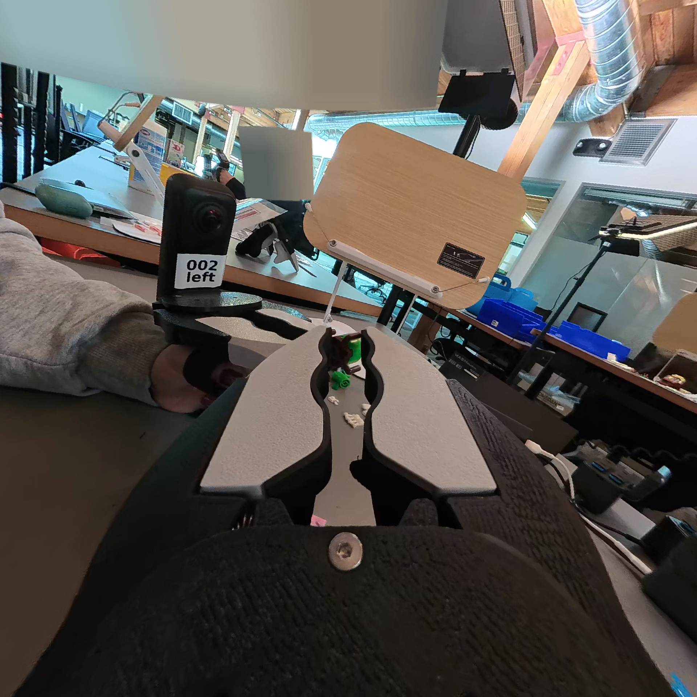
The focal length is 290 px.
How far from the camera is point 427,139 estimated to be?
4.34m

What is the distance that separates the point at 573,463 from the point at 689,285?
3539mm

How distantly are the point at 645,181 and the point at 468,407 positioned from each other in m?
4.32

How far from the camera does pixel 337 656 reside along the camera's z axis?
0.129 feet

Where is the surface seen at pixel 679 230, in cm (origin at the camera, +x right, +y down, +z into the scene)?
(135.5, -48.3, 119.9)

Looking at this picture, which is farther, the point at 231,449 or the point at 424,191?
the point at 424,191

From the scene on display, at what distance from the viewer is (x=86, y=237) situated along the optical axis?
42.9 cm

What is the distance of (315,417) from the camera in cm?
8.1

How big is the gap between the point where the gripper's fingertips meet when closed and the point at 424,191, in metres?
0.46

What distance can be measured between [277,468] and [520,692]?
51 millimetres

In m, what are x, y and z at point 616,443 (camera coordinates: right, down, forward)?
(1.231, 0.438, 1.344)

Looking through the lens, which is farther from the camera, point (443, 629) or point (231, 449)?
point (231, 449)

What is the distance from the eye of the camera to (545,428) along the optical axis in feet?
1.60

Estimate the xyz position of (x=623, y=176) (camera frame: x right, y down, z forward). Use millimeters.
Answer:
(2807, -1757, 2989)

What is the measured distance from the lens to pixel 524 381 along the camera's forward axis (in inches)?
110.10

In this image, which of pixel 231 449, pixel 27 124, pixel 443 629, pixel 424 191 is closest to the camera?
pixel 443 629

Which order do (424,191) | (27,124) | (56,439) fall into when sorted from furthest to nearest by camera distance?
(27,124) > (424,191) > (56,439)

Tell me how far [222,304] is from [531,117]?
3.34 meters

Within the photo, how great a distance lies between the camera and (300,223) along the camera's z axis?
92.2 cm

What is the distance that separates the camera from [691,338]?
113.0 centimetres

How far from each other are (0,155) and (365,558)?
4.74 m

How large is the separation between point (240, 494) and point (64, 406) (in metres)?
0.24

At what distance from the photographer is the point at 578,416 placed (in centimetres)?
153.3

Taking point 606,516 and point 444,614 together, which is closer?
point 444,614

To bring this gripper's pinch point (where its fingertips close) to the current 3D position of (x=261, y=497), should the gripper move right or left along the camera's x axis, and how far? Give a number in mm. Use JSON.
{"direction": "left", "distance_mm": 18}

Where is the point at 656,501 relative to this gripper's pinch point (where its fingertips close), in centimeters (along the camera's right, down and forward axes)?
(145.1, 72.6, 123.0)

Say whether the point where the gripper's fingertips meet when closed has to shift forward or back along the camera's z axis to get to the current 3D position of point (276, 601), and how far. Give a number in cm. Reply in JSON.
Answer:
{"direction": "back", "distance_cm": 10.0}
